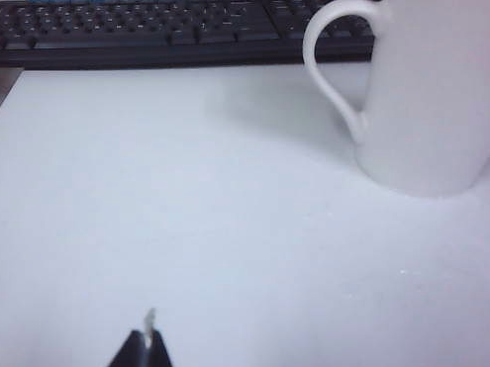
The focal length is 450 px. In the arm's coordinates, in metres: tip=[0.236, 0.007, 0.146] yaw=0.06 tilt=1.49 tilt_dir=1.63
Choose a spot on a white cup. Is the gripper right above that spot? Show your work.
White cup: pixel (431, 65)
Where the gripper would land: below the image
Offset right in the image ≈ 0.122 m
Offset up in the image ≈ 0.151 m
Image right, in the arm's axes = (cos(yaw), sin(yaw)) = (cos(0.06), sin(0.06)) = (0.998, 0.060)
Image up, in the arm's axes = (-sin(yaw), cos(yaw)) = (-0.060, 0.998)
Move = offset right * image right + offset up * image up = 0.122 * (0.998, 0.060) + 0.151 * (-0.060, 0.998) = (0.113, 0.158) m
Target = tip + move = (0.236, 0.007) + (0.113, 0.158) = (0.349, 0.165) m
Distance to move = sqrt(0.113^2 + 0.158^2) = 0.194 m
Lined up (within 0.02 m)? 0.194 >= 0.02, so no
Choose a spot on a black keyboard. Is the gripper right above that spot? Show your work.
Black keyboard: pixel (152, 28)
Where the gripper would land: below the image
Offset right in the image ≈ -0.029 m
Offset up in the image ≈ 0.347 m
Image right, in the arm's axes = (cos(yaw), sin(yaw)) = (cos(0.06), sin(0.06)) = (0.998, 0.060)
Image up, in the arm's axes = (-sin(yaw), cos(yaw)) = (-0.060, 0.998)
Move = offset right * image right + offset up * image up = -0.029 * (0.998, 0.060) + 0.347 * (-0.060, 0.998) = (-0.050, 0.345) m
Target = tip + move = (0.236, 0.007) + (-0.050, 0.345) = (0.186, 0.352) m
Distance to move = sqrt((-0.050)^2 + 0.345^2) = 0.349 m
Lined up (within 0.02 m)? 0.349 >= 0.02, so no
